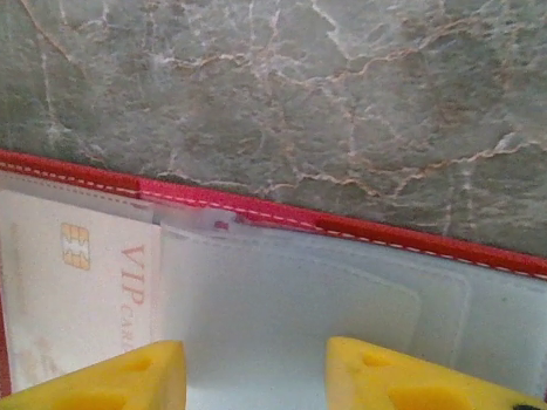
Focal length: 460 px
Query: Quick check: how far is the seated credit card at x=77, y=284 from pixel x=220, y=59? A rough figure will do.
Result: ~7 centimeters.
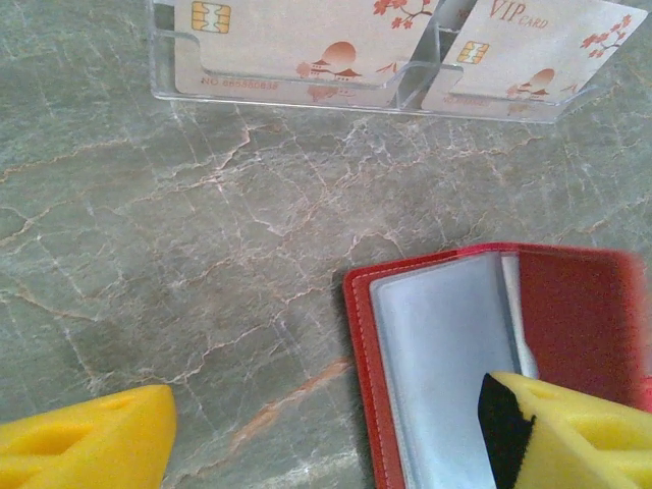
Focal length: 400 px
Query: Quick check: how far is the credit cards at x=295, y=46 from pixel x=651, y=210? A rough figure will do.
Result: ~23 centimeters.
